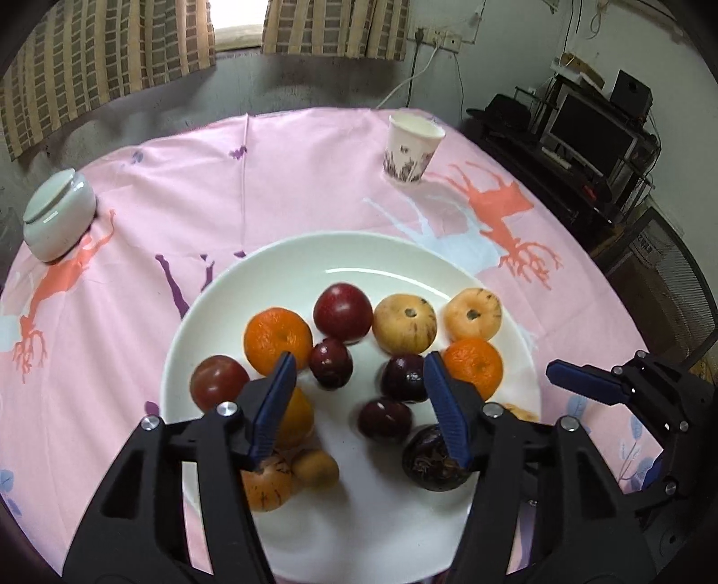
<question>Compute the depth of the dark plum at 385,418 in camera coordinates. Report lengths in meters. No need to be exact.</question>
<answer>0.14 m, roughly.</answer>
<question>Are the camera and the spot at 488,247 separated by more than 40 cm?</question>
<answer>no</answer>
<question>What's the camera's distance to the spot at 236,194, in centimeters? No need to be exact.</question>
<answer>I'd estimate 29 cm.</answer>
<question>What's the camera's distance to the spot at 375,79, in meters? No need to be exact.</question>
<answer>About 0.81 m.</answer>
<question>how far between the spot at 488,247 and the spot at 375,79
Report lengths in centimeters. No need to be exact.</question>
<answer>It's about 90 cm.</answer>
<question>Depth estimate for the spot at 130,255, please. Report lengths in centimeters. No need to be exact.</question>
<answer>It's 22 cm away.</answer>
